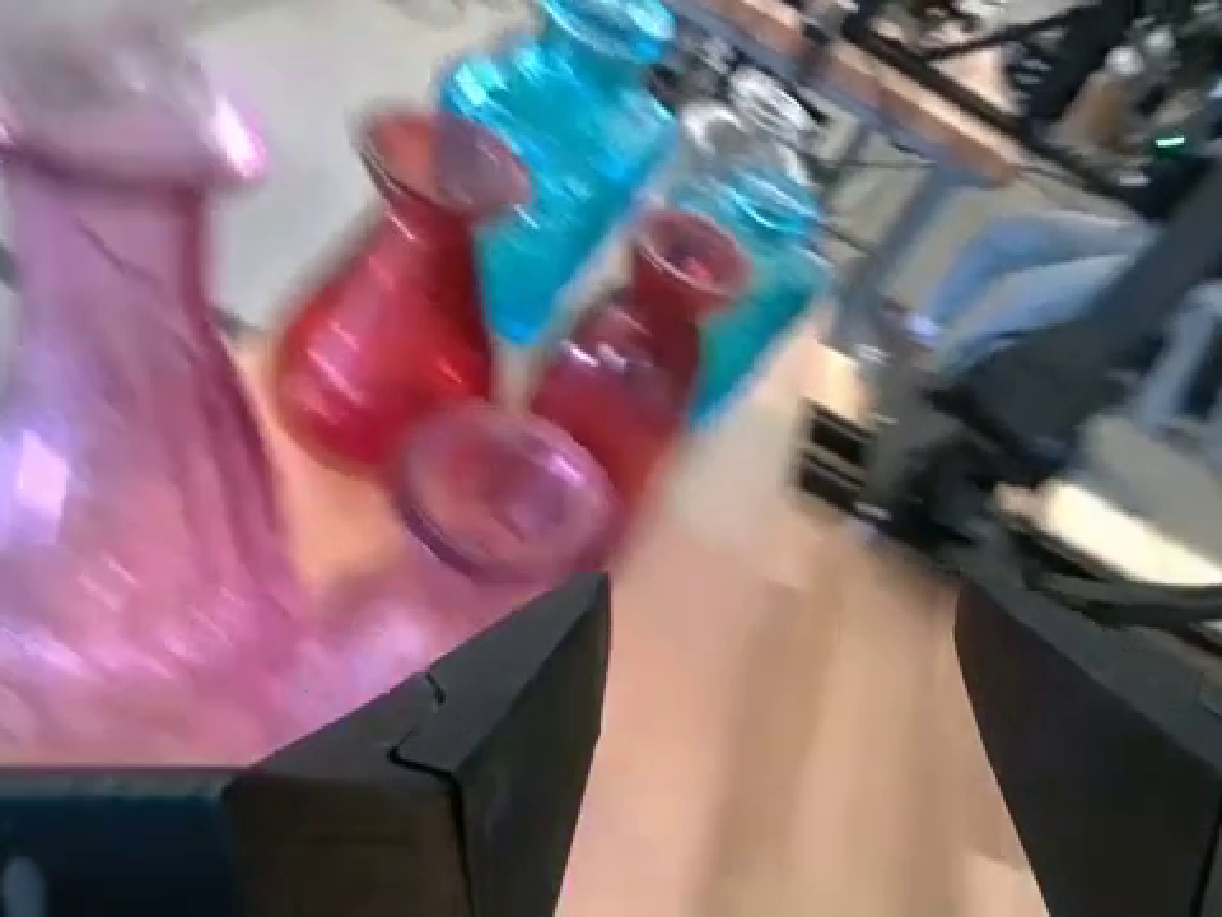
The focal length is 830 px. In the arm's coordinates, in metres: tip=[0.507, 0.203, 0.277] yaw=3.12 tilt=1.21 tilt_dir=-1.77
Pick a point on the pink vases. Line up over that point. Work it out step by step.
Pink vases: pixel (77, 436)
Spot straight below the gripper: below the image
Error right in the image ≈ -0.103 m
Error up in the image ≈ 0.030 m
Image right, in the arm's axes = (cos(yaw), sin(yaw)) = (cos(3.12), sin(3.12)) = (-1.000, 0.022)
Image up, in the arm's axes = (-sin(yaw), cos(yaw)) = (-0.022, -1.000)
Move = error right × image right + error up × image up = -0.103 × (-1.000, 0.022) + 0.030 × (-0.022, -1.000) = (0.102, -0.032) m
Goal = tip + move = (0.507, 0.203) + (0.102, -0.032) = (0.609, 0.171) m
Distance to move = √(0.102² + (-0.032)²) = 0.107 m
Lined up already (within 0.02 m)? 0.107 ≥ 0.02, so no
